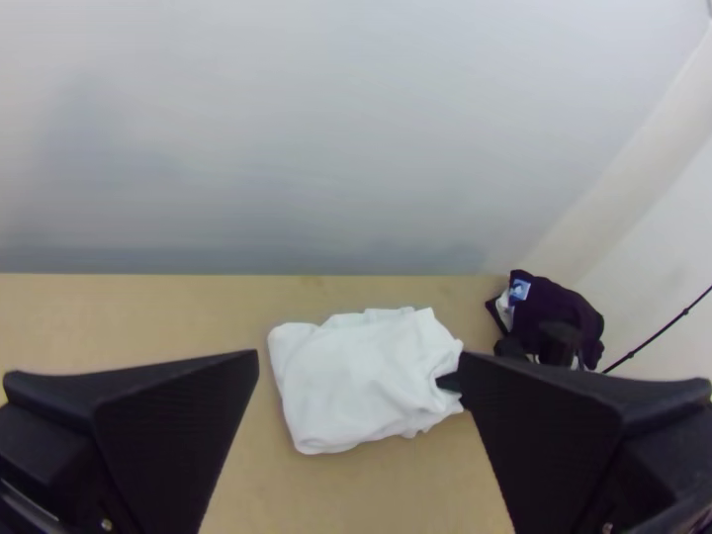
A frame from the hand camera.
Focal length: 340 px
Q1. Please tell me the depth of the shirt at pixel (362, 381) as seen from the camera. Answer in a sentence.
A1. In this image, the depth of the shirt at pixel (362, 381) is roughly 41.0 cm.

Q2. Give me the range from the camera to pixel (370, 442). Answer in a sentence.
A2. The estimated depth of pixel (370, 442) from the camera is 42.1 cm.

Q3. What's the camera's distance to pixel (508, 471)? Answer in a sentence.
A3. Seen from the camera, pixel (508, 471) lies at a depth of 7.1 cm.

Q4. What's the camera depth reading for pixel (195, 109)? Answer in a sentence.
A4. The distance from the camera to pixel (195, 109) is 39.6 cm.

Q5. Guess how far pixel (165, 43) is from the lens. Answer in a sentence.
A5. The distance between the lens and pixel (165, 43) is 30.4 cm.

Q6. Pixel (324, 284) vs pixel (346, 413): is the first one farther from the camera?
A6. yes

